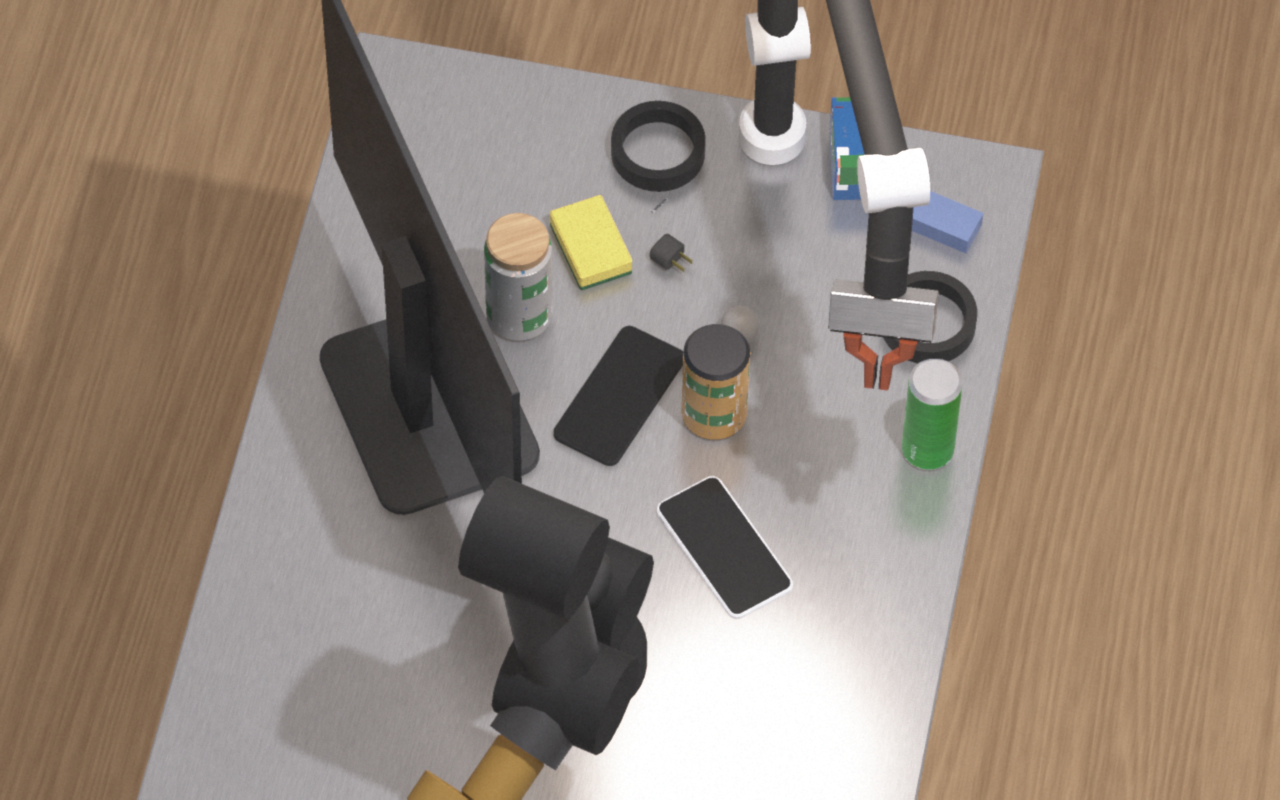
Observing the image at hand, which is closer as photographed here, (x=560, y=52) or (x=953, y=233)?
(x=953, y=233)

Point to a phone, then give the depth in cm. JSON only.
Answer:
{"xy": [724, 547], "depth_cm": 486.6}

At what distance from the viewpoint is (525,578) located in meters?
4.387

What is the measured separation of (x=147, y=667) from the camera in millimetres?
5855

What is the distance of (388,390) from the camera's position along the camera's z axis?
4954mm

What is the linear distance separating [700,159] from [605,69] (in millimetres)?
1238

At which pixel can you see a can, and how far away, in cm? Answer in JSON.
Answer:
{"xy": [931, 414], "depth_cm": 482.7}

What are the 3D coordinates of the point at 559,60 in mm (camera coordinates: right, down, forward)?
(-103, -436, 6318)

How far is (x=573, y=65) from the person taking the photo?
6.314m

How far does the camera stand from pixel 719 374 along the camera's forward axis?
483.6 centimetres

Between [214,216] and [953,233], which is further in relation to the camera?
[214,216]

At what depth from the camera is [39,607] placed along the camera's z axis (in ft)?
19.344

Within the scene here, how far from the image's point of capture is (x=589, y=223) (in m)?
5.042

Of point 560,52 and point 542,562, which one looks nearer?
point 542,562

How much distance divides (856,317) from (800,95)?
1.760 m

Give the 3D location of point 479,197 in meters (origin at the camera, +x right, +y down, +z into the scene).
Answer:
(-0.166, -0.210, 5.088)

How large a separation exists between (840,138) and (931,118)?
1.235m

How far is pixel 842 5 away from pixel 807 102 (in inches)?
68.63

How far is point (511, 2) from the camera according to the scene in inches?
250.57
